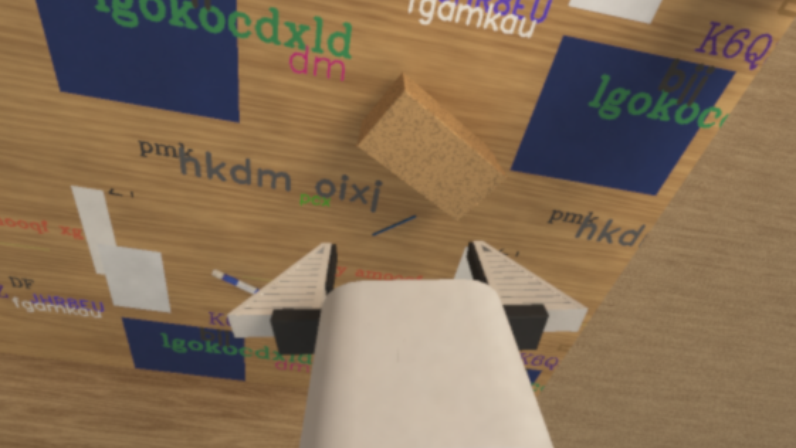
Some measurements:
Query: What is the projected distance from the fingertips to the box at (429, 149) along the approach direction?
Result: 10.2 centimetres
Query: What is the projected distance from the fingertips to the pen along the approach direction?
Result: 15.1 centimetres
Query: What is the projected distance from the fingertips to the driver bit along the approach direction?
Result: 15.2 centimetres
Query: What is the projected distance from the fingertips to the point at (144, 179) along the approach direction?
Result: 16.3 centimetres
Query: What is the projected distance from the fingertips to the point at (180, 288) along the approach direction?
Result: 15.8 centimetres
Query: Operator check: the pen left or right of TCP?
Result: left
